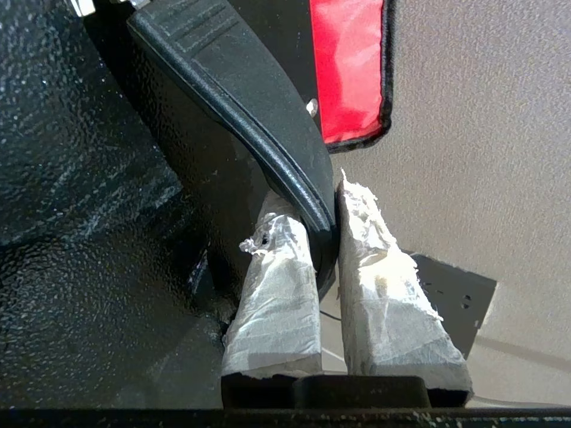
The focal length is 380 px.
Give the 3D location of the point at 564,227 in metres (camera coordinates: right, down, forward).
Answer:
(0.234, 0.011, 0.317)

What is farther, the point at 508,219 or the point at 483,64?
the point at 508,219

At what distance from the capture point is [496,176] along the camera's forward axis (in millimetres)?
319

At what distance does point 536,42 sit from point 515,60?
15 millimetres

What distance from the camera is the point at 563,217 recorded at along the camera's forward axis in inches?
12.27

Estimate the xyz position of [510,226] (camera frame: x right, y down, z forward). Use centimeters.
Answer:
(20.4, 1.2, 34.3)

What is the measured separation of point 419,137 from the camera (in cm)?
33.2

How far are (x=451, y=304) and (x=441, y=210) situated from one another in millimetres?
138

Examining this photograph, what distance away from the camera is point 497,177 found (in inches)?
12.57

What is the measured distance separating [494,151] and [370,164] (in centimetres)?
11.2

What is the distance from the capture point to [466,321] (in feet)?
1.482

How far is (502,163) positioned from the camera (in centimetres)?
30.9

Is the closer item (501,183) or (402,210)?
(501,183)

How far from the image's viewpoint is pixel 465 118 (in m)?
0.300

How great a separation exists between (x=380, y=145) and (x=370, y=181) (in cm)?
4.7

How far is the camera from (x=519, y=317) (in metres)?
0.411

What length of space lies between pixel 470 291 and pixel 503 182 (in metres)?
0.152

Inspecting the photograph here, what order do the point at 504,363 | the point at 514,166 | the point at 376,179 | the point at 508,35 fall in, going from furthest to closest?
the point at 504,363 → the point at 376,179 → the point at 514,166 → the point at 508,35

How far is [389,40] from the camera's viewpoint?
0.954ft

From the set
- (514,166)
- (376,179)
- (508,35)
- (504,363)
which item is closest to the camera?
(508,35)

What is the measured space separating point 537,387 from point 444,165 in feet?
1.135

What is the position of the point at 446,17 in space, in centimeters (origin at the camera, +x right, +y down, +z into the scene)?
(11.1, -13.5, 26.1)
